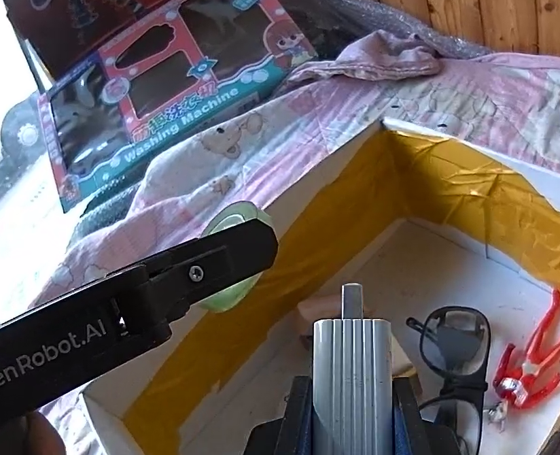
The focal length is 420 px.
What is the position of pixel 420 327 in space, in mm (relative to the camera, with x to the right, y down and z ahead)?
(104, 74, 295)

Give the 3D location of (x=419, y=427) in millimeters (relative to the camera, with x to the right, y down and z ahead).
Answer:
(32, 47, 87)

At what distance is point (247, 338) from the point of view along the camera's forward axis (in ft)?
1.062

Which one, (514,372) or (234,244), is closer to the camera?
(234,244)

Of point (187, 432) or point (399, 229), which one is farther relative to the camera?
point (399, 229)

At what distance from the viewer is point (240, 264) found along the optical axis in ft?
0.475

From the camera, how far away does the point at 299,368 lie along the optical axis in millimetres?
328

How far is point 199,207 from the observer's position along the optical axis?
0.535 meters

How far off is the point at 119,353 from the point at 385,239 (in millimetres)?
328

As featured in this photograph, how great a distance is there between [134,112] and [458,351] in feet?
1.996

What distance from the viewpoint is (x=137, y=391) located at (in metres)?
0.269

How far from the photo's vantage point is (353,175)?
1.079ft

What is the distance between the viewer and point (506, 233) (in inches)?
11.51

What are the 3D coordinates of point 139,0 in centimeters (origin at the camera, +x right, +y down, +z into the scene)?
(-28.3, -43.9, 69.4)

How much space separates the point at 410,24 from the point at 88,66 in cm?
58.3

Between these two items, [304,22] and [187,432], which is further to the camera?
[304,22]

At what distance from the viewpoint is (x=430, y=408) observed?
247mm

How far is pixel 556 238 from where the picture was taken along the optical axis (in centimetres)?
24.8

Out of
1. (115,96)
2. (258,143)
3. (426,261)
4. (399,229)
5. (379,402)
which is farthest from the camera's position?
(115,96)

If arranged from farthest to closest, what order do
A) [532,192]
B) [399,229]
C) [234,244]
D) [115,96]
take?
[115,96], [399,229], [532,192], [234,244]

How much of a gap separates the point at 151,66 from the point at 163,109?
0.105 m

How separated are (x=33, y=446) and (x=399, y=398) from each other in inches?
4.58

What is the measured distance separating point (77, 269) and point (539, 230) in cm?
48.8
